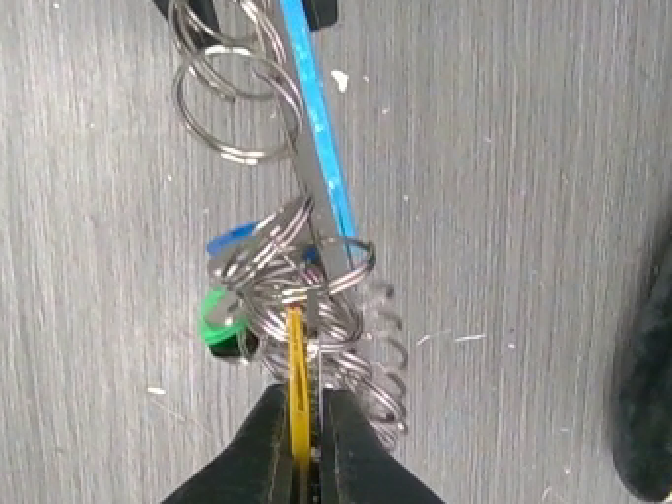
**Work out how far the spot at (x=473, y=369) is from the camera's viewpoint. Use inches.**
I'd say 16.9 in.

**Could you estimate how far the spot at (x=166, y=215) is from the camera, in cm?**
I'd estimate 38.8 cm.

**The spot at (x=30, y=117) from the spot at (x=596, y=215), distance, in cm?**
Approximately 29.4 cm.

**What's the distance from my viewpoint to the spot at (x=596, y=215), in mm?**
Maybe 423 mm.

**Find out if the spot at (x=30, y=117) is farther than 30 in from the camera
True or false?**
false

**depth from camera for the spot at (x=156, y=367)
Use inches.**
That's 15.8 in.

